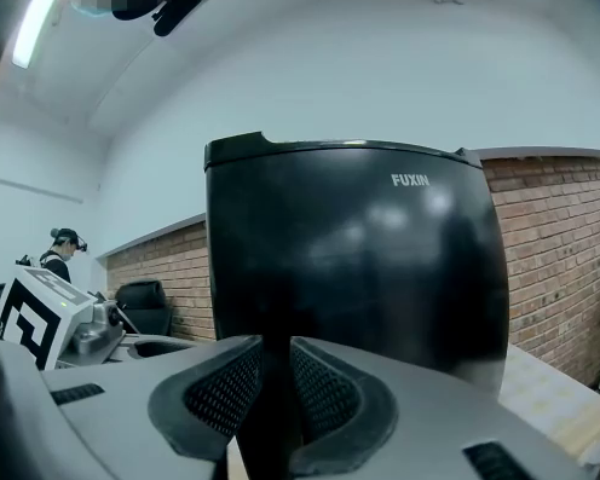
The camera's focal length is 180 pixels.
**How far back from the lens is the surface at [127, 133] (m)? Reply in plain English.**
Relative to the camera, the surface at [127, 133] sits at a depth of 1.409 meters.

**Along the viewing direction, how far away is the surface at [142, 121] (m)? Reply in plain English.**
The surface at [142, 121] lies at roughly 1.313 meters from the camera.

**Which is the closer of the two, the surface at [215, 133] or the surface at [321, 177]? Reply in plain English.**
Out of the surface at [215, 133] and the surface at [321, 177], closest to the camera is the surface at [321, 177].

**What depth would a depth sensor at the camera report for the surface at [178, 195] (m)? Reply in plain English.**
From the look of it, the surface at [178, 195] is 0.939 meters from the camera.

**Next, the distance between the surface at [178, 195] and the surface at [119, 290]. (in m) Reply in plain English.**
As the crow flies, the surface at [178, 195] to the surface at [119, 290] is 0.747 meters.

**Work out how far the surface at [119, 290] is from the camera's viewpoint. (in m) Reply in plain English.**
From the look of it, the surface at [119, 290] is 0.815 meters from the camera.

**How far is it from the surface at [190, 192] over to the surface at [215, 133] (m)? Reply in plain English.**
Straight-line distance, the surface at [190, 192] to the surface at [215, 133]: 0.375 meters.

**the depth at the surface at [190, 192] (m)? Reply in plain English.**
In camera coordinates, the surface at [190, 192] has a depth of 0.906 meters.

